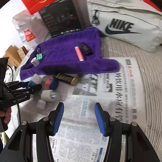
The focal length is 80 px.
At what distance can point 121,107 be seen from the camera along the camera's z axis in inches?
5.43

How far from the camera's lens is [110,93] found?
0.532 ft

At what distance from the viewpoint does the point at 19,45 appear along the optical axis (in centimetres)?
61.6

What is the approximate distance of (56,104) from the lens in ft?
0.596

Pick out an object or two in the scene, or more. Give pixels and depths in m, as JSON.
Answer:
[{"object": "newspaper", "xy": [90, 118], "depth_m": 0.143}]

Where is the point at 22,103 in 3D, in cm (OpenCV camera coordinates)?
(-21.8, 8.2, 21.2)

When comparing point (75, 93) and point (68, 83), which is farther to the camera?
point (68, 83)

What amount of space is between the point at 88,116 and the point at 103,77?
10.0cm

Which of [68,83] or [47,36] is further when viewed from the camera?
[47,36]

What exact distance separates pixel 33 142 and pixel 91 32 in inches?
17.43

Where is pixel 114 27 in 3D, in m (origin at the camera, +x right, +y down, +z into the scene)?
(0.126, -0.202, 0.216)

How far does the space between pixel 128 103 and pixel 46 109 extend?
200 millimetres

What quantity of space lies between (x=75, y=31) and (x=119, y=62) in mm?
336

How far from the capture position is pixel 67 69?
209 mm

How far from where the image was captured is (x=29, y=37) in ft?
1.117

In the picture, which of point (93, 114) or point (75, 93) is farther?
point (75, 93)

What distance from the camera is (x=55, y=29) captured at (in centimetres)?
38.1

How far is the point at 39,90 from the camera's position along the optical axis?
0.224 meters
